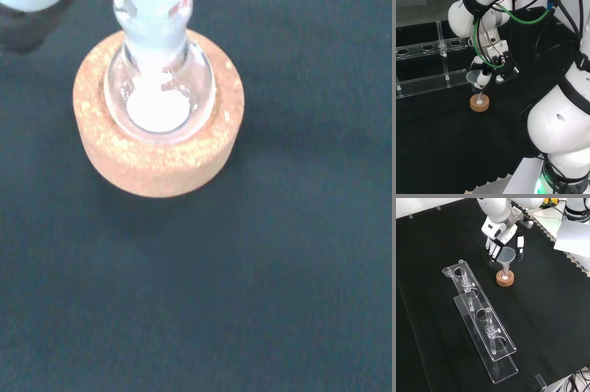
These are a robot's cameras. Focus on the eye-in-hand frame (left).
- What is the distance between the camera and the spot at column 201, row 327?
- 22.1 cm.
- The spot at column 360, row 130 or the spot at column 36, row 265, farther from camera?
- The spot at column 360, row 130.
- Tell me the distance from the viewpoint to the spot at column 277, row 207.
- 24.6 cm.
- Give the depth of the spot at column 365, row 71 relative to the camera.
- 28.0 cm.
